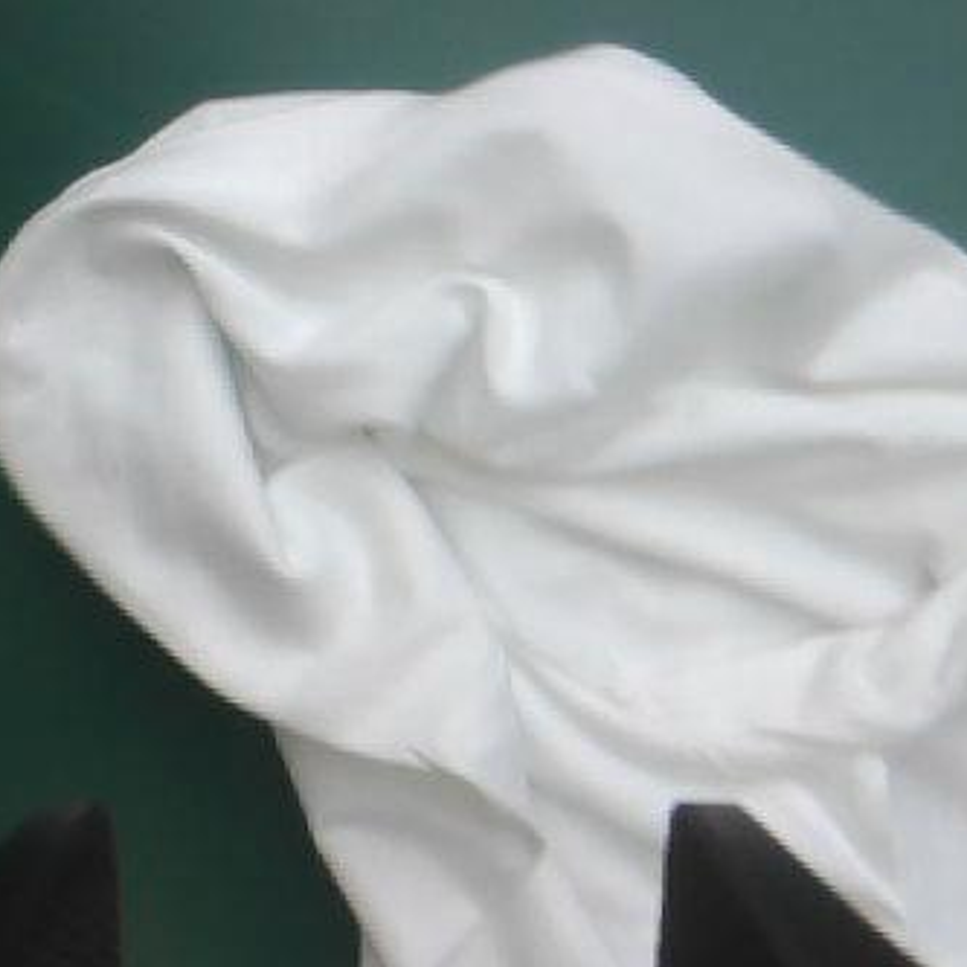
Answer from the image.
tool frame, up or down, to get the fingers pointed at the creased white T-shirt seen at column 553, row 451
down
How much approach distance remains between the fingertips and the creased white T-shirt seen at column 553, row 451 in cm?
roughly 20.7 cm
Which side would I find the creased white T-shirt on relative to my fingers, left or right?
right
